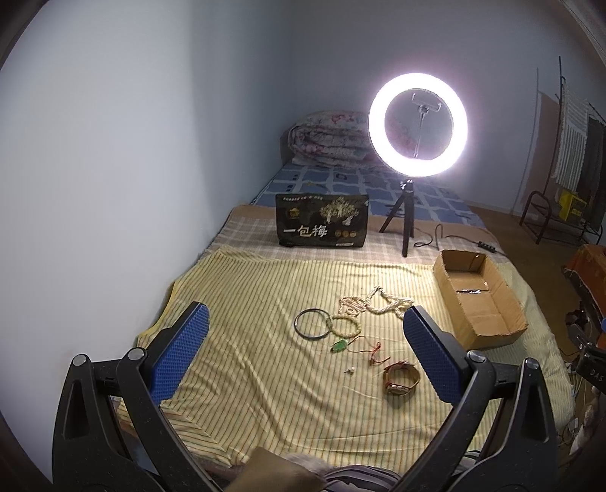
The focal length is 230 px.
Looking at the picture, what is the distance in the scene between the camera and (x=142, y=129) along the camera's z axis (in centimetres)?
32.7

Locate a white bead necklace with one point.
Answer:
[373,305]

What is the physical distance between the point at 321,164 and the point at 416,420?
128.7 cm

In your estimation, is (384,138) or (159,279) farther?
(384,138)

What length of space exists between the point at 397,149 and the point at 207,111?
19.87 inches

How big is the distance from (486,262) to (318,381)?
20.72 inches

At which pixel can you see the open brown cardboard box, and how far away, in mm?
[478, 299], 438 mm

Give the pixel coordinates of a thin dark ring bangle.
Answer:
(311, 323)

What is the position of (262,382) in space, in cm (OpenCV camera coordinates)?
(-6.6, 23.1, 32.1)

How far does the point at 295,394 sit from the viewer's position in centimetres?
30.7

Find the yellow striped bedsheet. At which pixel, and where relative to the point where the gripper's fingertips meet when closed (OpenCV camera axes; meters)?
(246, 379), offset (-0.093, 0.195, 0.194)

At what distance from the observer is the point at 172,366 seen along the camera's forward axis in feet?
0.230

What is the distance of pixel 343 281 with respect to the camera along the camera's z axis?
52.2 centimetres

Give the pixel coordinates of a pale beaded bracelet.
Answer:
(345,326)

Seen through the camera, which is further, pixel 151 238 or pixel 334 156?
pixel 334 156

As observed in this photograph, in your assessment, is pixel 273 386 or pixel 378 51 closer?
pixel 273 386

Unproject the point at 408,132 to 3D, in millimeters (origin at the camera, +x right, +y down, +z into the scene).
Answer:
(602, -611, 1145)

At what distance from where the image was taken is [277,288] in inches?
19.66

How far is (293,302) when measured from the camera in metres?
0.469

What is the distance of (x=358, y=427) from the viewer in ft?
0.835

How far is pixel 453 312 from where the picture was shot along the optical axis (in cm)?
39.4

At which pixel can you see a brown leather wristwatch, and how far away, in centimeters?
(400, 379), 31.6 centimeters

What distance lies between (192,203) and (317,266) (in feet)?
1.164
